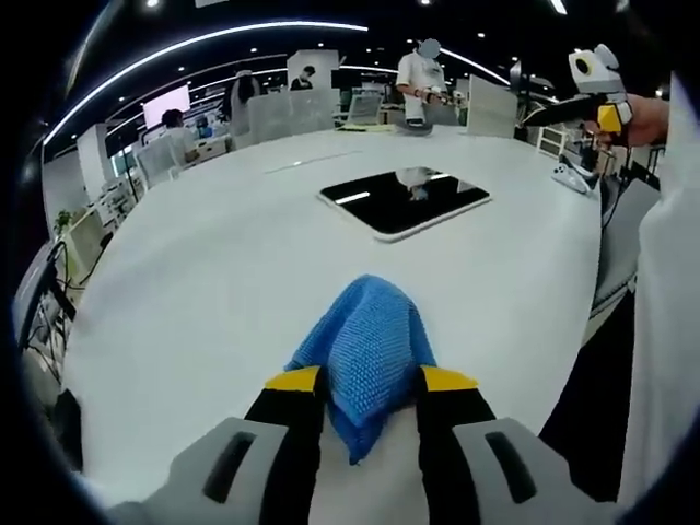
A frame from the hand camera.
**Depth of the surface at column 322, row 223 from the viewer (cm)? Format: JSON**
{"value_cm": 26.2}

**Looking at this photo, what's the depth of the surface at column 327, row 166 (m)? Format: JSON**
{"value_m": 0.447}

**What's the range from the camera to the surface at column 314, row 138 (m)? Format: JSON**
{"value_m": 0.804}

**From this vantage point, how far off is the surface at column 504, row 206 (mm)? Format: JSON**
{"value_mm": 304}

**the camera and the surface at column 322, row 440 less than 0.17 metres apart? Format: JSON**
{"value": true}

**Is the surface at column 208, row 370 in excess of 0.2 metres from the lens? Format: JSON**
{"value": false}

